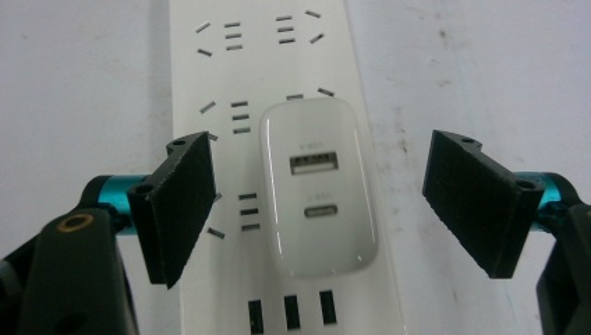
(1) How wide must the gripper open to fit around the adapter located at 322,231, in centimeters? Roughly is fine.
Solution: 4 centimeters
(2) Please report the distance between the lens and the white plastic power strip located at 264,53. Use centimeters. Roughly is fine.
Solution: 14 centimeters
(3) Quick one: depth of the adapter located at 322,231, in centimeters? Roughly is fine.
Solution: 12 centimeters
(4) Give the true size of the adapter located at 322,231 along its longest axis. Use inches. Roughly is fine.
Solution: 3 inches
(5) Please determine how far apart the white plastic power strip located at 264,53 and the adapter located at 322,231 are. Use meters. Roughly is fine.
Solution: 0.09 meters
